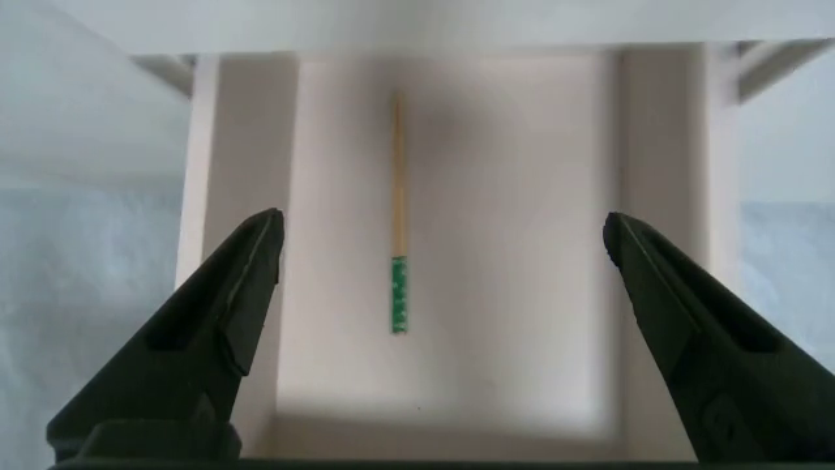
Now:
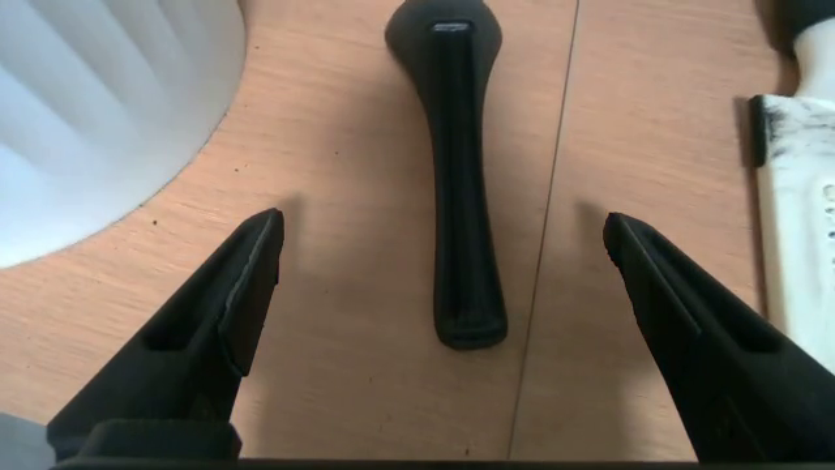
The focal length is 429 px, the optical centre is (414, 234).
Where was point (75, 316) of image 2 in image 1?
out of view
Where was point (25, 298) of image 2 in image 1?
out of view
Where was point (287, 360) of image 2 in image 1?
out of view
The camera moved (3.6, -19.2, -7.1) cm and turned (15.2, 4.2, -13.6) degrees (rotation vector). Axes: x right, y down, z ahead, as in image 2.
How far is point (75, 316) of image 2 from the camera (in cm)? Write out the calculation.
Same point in image 1: out of view, so can't triangulate
Depth by eye ≈ 16.0 cm
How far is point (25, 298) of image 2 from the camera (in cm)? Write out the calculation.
Same point in image 1: out of view, so can't triangulate
Depth by eye ≈ 16.3 cm
